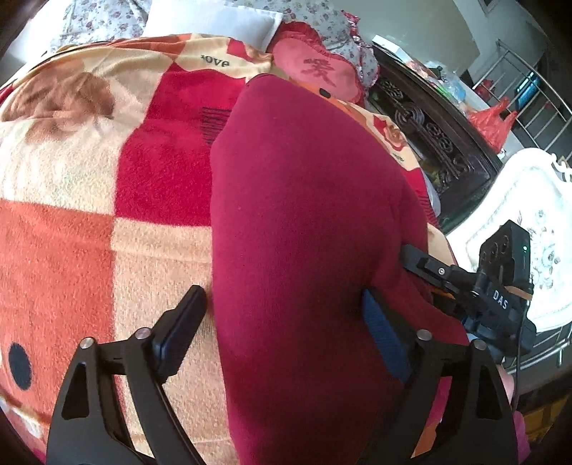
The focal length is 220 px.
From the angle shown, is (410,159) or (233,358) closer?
(233,358)

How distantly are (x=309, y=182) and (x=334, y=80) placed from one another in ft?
2.24

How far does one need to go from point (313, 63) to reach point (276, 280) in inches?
29.23

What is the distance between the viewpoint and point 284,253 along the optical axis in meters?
0.10

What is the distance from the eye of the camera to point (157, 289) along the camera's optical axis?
10.8 cm

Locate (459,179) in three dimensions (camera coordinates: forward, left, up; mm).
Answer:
(682, -739, 228)

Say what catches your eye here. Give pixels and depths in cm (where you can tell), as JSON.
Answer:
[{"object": "red cloth", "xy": [307, 222], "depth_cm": 10.6}, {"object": "patchwork blanket", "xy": [89, 200]}, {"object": "headboard", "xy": [429, 132], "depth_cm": 77.1}]

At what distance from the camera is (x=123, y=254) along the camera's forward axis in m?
0.10

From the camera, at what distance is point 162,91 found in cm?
20.3

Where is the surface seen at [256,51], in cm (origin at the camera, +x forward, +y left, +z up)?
(31.7, 5.2, 35.3)

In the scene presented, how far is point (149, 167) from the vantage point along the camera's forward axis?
0.373 feet

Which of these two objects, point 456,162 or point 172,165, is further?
point 456,162

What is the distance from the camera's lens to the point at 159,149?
0.12 meters

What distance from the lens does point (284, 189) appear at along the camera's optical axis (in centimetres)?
10.7

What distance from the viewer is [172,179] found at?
0.388 feet

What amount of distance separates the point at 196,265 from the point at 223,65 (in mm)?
328

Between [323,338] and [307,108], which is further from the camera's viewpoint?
[307,108]

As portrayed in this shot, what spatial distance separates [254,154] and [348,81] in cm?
73.9
